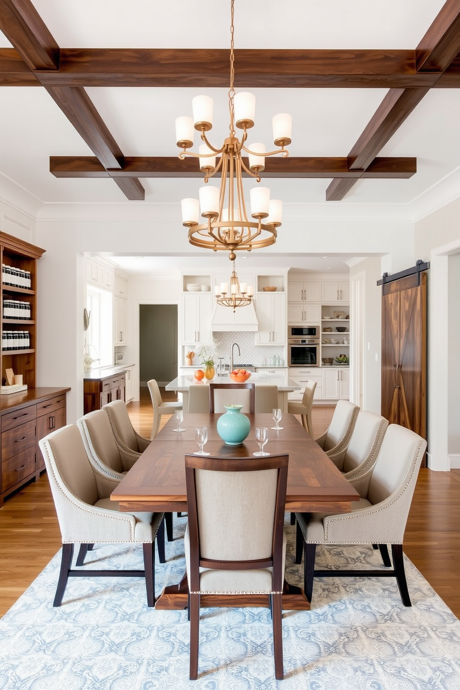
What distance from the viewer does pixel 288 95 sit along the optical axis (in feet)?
8.94

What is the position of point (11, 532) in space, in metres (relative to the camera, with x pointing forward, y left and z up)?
(3.14, 1.50, -1.28)

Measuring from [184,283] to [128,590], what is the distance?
274 inches

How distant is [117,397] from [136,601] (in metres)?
4.63

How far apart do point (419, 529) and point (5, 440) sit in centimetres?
315

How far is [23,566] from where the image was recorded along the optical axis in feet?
8.71

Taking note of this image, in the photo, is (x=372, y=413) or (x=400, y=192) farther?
(x=400, y=192)

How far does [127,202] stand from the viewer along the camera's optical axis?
495cm

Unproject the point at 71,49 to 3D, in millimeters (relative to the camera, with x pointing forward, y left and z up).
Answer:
(2279, 787, 1466)

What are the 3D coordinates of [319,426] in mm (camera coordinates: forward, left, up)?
(7090, -1386, -1264)

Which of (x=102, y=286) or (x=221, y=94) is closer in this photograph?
(x=221, y=94)

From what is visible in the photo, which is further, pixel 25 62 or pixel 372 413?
pixel 372 413

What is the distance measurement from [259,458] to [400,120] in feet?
7.73

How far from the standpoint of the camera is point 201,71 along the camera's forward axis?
224 centimetres

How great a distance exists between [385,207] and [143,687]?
475 cm

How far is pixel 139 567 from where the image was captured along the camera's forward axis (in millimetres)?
2668

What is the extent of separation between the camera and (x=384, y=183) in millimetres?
4285

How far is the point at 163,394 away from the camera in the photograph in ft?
36.7

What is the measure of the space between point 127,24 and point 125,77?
226mm

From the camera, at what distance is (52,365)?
5.11 meters

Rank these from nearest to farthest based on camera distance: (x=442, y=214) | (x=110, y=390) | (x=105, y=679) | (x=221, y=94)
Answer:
(x=105, y=679) → (x=221, y=94) → (x=442, y=214) → (x=110, y=390)

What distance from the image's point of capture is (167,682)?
5.73ft

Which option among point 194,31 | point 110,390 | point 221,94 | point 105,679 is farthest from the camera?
point 110,390
